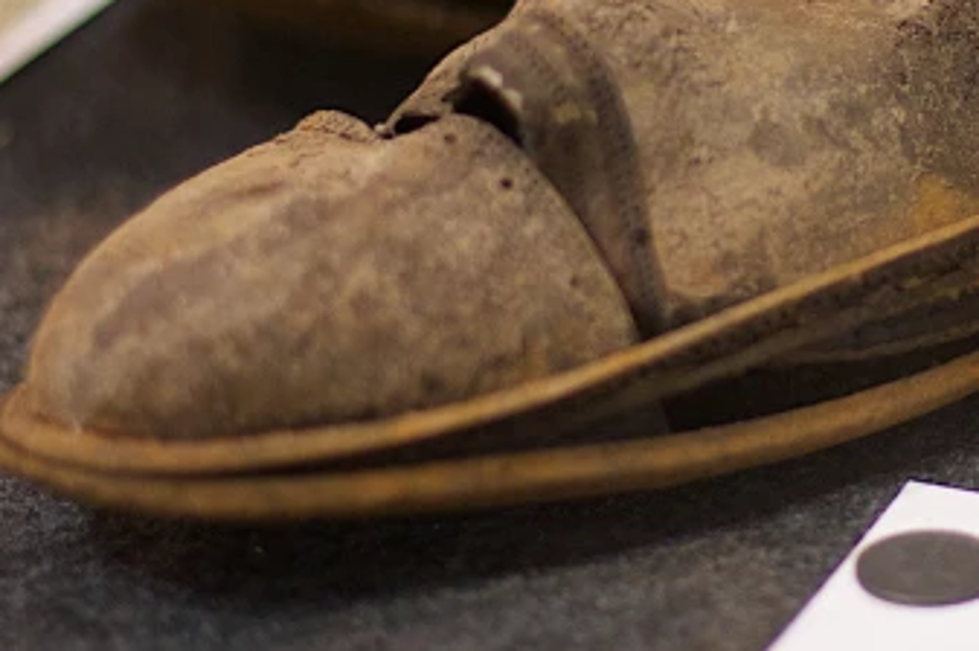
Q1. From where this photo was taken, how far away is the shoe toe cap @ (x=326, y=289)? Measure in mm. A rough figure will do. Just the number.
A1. 453

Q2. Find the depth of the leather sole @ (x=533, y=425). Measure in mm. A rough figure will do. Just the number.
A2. 459

